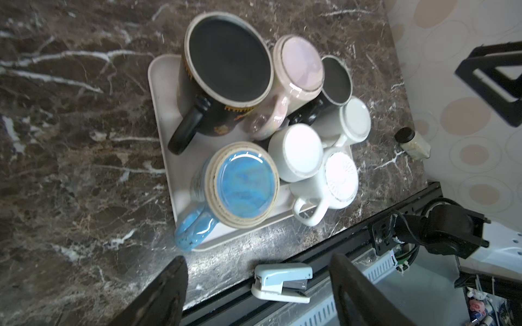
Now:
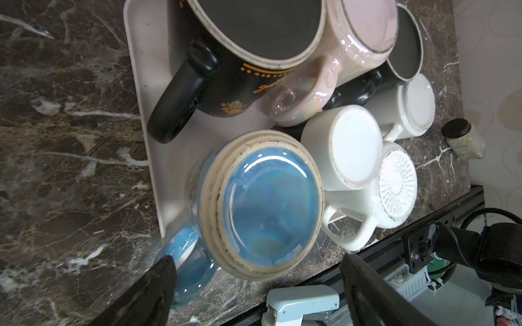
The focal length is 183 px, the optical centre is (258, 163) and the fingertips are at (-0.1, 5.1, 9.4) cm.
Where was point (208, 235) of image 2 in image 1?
[209, 198]
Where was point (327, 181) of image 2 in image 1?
[284, 172]
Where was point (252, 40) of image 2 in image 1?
[230, 91]
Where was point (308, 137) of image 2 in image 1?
[272, 145]
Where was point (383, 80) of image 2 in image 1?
[325, 105]
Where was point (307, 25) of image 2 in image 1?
[262, 80]
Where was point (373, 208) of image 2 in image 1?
[323, 193]
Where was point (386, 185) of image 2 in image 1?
[332, 177]
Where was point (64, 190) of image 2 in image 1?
[109, 190]
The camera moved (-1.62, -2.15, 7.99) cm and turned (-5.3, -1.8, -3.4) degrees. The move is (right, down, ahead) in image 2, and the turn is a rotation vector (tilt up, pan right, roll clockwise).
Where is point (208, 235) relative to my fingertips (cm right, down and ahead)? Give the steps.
Same point in image 1: (209, 198)
Lens distortion: small
Without the rotation = (209, 198) rotated by (5.3, 1.8, 3.4) degrees = (214, 178)
Shift in y = 178 − 235 = -57 px
Pixels from centre = 178 − 163 = 15 px
Depth = (focal length × move down − pixels from centre × move ahead) ÷ shift = (183 × (-2.15) − 15 × 7.99) ÷ (-57) = (-393.45 − 119.85) ÷ (-57) = -513.3 ÷ (-57) = 9.0 cm
Right of the camera ≈ -2.5 cm
Down from the camera ≈ 3.3 cm
Offset = (right, down, depth) − fingertips = (-2.5, 3.3, 9.0) − (-0.1, 5.1, 9.4) = (-2.4, -1.8, -0.4) cm
Between the fingers? maybe
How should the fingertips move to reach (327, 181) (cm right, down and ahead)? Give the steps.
Same point in image 1: (284, 172)
Lens distortion: small
Without the rotation = (284, 172) rotated by (5.3, 1.8, 3.4) degrees = (290, 157)
Shift in x = 290 − 327 = -37 px
Pixels from centre = 290 − 258 = 32 px
Depth = (focal length × move right − pixels from centre × move ahead) ÷ shift = (183 × (-1.62) − 32 × 7.99) ÷ (-37) = (-296.46 − 255.68) ÷ (-37) = -552.14 ÷ (-37) = 14.9 cm
Right of the camera = (x − centre x) × depth ÷ focal length = (327 − 258) × 14.9 ÷ 183 = 5.6 cm
Down from the camera = (y − centre y) × depth ÷ focal length = (181 − 163) × 14.9 ÷ 183 = 1.5 cm
Offset = (right, down, depth) − fingertips = (5.6, 1.5, 14.9) − (-0.1, 5.1, 9.4) = (5.7, -3.6, 5.5) cm
Between the fingers? no
